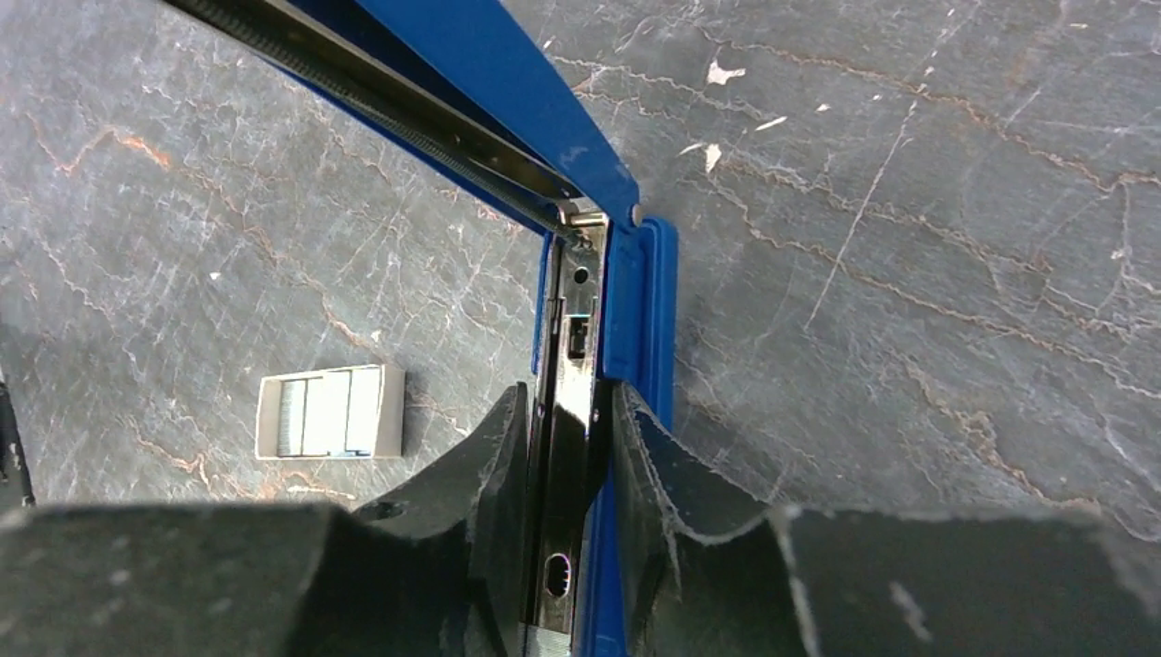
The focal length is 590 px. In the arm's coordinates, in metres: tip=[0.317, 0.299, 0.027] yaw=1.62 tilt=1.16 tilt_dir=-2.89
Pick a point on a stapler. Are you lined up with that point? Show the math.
Stapler: at (479, 62)
Spot straight below the gripper: (600, 404)
Gap right in the image ≈ 0.018 m (measured parallel to the ground, though from here the point appears left of the landing spot)
Gap up in the image ≈ 0.042 m
Image right, in the arm's axes = (cos(yaw), sin(yaw)) = (cos(1.62), sin(1.62)) = (-0.049, 0.999)
Image up, in the arm's axes = (-sin(yaw), cos(yaw)) = (-0.999, -0.049)
Move = gap right · image right + gap up · image up = 0.018 · (-0.049, 0.999) + 0.042 · (-0.999, -0.049) = (-0.043, 0.016) m
Target = tip + move = (0.317, 0.299) + (-0.043, 0.016) = (0.274, 0.315) m
Distance to move = √((-0.043)² + 0.016²) = 0.046 m
Lined up (within 0.02 m)? 0.046 ≥ 0.02, so no
